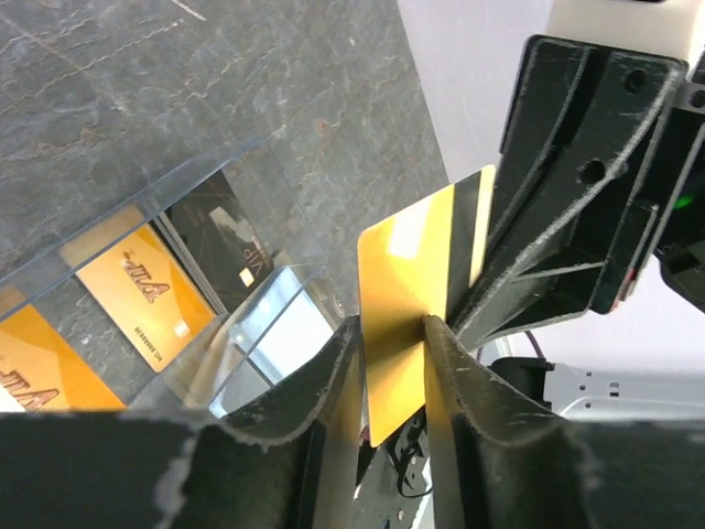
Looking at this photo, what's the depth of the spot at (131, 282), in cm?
28.2cm
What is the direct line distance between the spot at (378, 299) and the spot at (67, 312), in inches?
7.9in
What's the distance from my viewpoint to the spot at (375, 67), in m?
0.545m
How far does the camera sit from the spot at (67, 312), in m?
0.257m
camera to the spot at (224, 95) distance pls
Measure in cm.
35.5cm
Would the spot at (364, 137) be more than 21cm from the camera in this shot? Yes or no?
Yes
